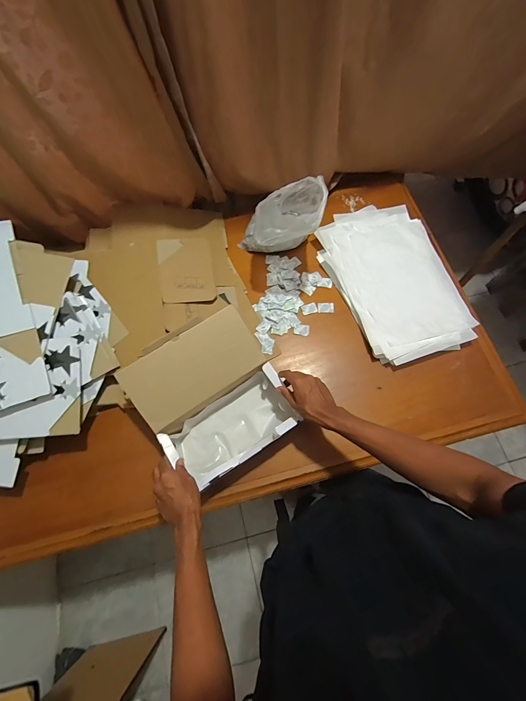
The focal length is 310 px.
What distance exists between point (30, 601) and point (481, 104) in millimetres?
2067

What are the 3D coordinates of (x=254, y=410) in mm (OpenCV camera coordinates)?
(-21, 142, 736)

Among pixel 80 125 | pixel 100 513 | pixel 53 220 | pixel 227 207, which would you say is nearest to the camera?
pixel 80 125

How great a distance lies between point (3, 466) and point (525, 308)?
199.5 centimetres

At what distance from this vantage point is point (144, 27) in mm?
464

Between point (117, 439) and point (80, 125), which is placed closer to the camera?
point (80, 125)

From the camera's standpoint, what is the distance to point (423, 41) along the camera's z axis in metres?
0.584

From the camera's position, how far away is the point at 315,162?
77.4 cm

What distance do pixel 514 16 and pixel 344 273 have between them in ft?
1.763

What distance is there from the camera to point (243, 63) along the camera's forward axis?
56.1cm

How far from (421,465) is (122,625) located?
4.640 feet

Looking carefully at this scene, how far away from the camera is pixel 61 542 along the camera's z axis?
2.121 ft

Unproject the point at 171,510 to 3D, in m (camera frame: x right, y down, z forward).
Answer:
(-0.154, 0.271, 0.523)

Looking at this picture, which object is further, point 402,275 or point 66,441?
point 402,275

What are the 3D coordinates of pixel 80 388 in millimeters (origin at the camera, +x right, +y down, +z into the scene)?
(-390, 81, 663)

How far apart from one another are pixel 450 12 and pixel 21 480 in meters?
1.254

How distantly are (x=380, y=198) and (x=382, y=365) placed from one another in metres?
0.534

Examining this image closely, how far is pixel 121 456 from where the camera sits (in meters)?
0.722

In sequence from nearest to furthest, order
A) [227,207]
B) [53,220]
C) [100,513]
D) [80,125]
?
[80,125], [100,513], [53,220], [227,207]

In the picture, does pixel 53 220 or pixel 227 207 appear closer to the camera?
pixel 53 220

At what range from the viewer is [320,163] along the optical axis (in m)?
0.780

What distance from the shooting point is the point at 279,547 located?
18.98 inches

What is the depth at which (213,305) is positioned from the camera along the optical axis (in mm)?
784
